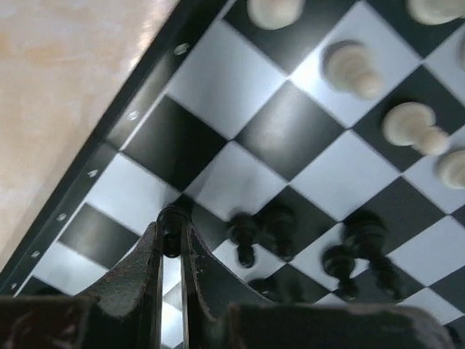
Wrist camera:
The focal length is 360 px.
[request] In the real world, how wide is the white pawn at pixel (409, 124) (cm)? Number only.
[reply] 2.1
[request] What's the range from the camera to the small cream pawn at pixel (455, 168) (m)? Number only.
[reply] 0.131
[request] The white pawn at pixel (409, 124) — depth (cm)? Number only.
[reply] 11.9
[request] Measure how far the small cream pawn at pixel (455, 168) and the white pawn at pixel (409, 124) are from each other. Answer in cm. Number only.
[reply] 3.1
